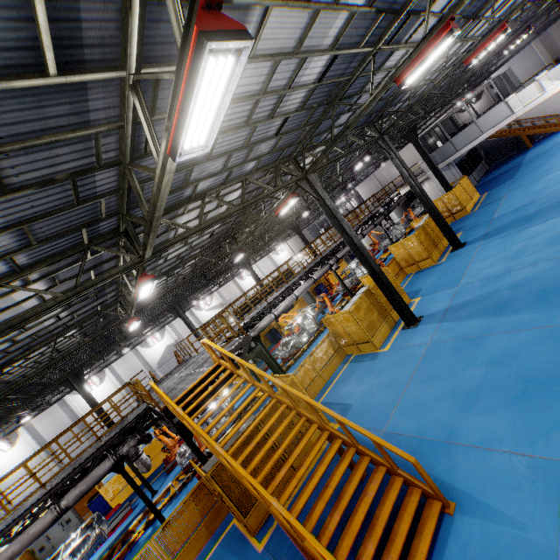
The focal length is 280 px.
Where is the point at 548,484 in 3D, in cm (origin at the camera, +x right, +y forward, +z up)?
(456, 477, -348)

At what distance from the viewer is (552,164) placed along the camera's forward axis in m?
18.8

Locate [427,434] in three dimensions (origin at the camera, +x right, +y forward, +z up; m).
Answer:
(3.76, 7.14, -3.94)

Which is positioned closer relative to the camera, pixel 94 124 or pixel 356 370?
pixel 94 124

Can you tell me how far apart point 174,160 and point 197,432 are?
707cm

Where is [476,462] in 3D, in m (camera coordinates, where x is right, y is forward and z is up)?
(4.07, 5.80, -3.78)

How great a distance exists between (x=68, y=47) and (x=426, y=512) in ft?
30.0

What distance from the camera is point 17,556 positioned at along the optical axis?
29.3 ft

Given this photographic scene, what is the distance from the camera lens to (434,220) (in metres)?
16.8

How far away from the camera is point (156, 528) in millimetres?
11625

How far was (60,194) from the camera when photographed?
5176 mm

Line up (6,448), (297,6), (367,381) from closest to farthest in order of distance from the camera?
(297,6) → (367,381) → (6,448)

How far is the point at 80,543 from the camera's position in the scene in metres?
12.0

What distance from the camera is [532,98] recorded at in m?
19.4

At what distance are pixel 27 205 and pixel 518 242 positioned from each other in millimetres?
17026

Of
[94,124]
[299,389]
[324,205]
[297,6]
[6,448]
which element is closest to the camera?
[94,124]

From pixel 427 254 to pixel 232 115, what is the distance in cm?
1475

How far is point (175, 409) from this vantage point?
7.73 meters

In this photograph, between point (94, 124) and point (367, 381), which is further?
point (367, 381)

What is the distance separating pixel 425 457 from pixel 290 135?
10.5m

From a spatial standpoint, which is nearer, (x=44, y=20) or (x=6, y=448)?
(x=44, y=20)

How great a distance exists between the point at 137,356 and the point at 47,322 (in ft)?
83.7

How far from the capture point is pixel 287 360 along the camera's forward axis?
18.1 metres
